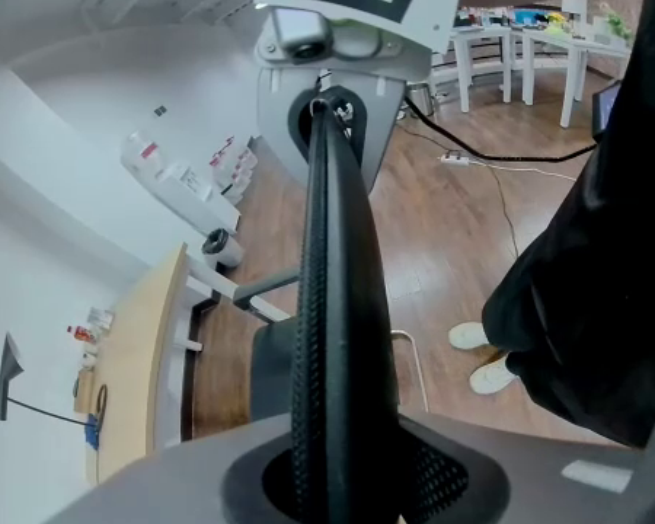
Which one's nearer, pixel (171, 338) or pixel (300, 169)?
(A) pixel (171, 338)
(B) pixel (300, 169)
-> B
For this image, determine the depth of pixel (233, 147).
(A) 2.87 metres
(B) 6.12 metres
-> A
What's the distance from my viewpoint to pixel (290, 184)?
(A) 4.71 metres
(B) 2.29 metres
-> B
